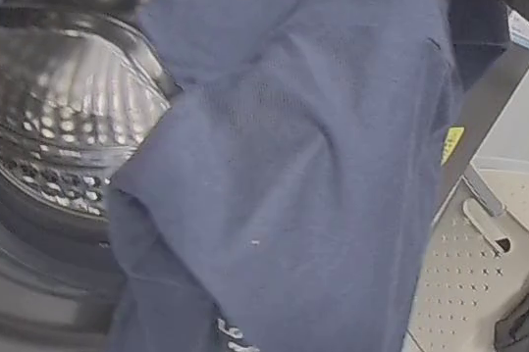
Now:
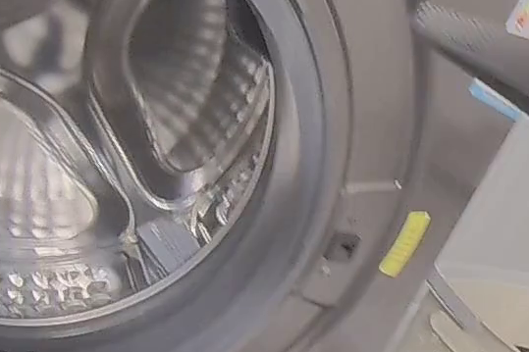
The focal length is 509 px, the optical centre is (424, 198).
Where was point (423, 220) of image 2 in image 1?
[459, 131]
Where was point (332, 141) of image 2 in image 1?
hidden
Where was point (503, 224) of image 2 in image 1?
out of view
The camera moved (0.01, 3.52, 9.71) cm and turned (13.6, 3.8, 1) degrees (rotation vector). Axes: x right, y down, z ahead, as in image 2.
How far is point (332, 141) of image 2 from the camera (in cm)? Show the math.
Match in image 1: hidden, so can't triangulate
Depth by eye ≈ 30.4 cm
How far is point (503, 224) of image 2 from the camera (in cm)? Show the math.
Match in image 1: out of view, so can't triangulate
Depth by eye ≈ 154.2 cm
